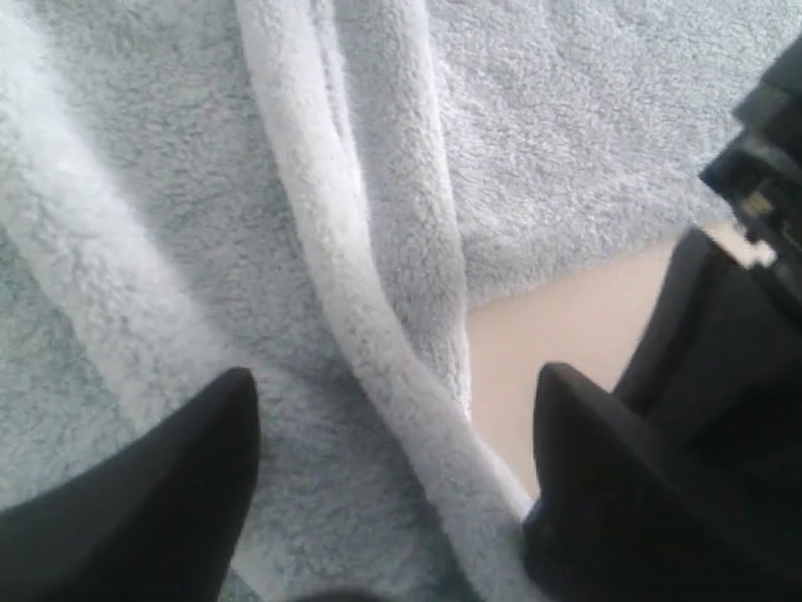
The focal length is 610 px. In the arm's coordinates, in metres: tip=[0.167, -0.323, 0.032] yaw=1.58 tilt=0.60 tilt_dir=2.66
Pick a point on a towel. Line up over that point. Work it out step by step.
Towel: at (282, 188)
Where the gripper would land: (367, 425)
Offset right in the image: about -0.021 m
Offset up in the image: about 0.059 m
Image right, in the arm's axes = (cos(yaw), sin(yaw)) = (cos(1.58), sin(1.58)) = (-0.009, 1.000)
Image up, in the arm's axes = (-sin(yaw), cos(yaw)) = (-1.000, -0.009)
Move = offset right * image right + offset up * image up = -0.021 * (-0.009, 1.000) + 0.059 * (-1.000, -0.009) = (-0.059, -0.022) m
Goal = tip + move = (0.167, -0.323) + (-0.059, -0.022) = (0.108, -0.345) m
Distance to move = sqrt((-0.059)^2 + (-0.022)^2) = 0.063 m
Lined up already (within 0.02 m)? 0.063 >= 0.02, so no
